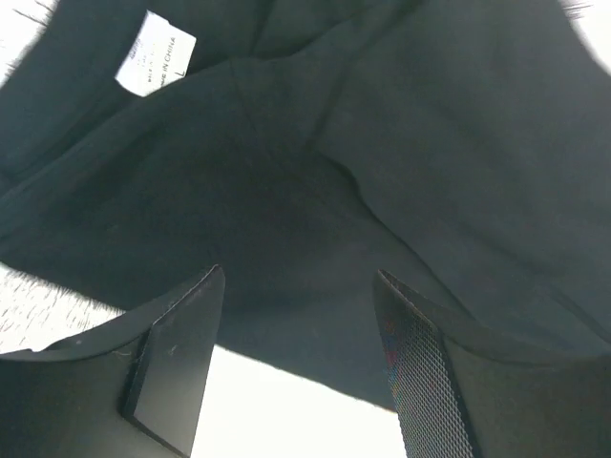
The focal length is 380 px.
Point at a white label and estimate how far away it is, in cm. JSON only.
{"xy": [158, 59], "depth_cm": 15.6}
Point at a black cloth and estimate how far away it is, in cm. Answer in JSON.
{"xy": [338, 140], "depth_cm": 18.4}
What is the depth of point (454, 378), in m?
0.073
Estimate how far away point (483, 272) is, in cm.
22.2
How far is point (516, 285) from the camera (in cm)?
23.8
